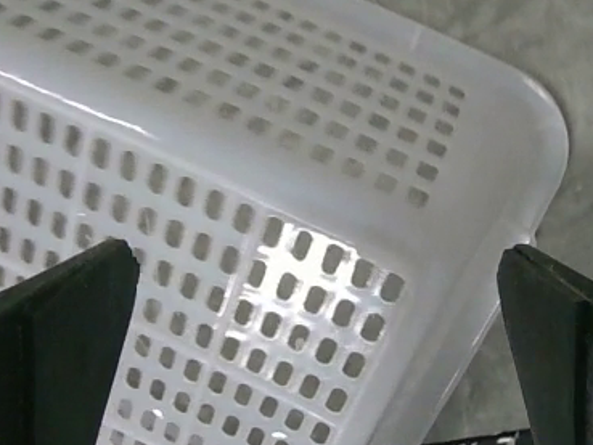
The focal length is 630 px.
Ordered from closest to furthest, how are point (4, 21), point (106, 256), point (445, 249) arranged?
point (106, 256), point (445, 249), point (4, 21)

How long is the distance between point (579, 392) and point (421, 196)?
92 millimetres

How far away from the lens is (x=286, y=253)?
0.616ft

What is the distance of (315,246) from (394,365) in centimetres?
4.5

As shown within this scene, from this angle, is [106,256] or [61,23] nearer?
[106,256]

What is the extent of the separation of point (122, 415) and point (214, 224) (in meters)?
0.093

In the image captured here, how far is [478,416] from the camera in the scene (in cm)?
31.5

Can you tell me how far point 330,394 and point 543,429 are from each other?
3.65 inches

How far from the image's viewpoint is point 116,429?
0.799ft

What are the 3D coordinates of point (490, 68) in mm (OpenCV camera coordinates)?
(77, -61, 243)

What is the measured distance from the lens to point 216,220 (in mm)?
190

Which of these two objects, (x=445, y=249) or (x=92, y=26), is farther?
(x=92, y=26)

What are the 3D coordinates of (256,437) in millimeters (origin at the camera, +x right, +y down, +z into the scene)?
(-14, 75, 227)

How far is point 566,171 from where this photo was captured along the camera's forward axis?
252 mm

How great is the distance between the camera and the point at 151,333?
217 millimetres

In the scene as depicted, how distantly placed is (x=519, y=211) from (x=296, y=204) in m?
0.128

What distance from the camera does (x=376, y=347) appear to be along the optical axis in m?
0.192

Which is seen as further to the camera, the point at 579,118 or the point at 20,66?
the point at 579,118

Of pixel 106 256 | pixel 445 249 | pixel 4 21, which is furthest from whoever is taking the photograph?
pixel 4 21

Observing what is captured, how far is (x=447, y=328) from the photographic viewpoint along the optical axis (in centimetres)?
29.9

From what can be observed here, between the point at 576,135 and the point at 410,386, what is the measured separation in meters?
0.147

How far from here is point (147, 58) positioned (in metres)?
0.200

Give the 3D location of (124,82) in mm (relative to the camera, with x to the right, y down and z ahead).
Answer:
(-50, -41, 186)
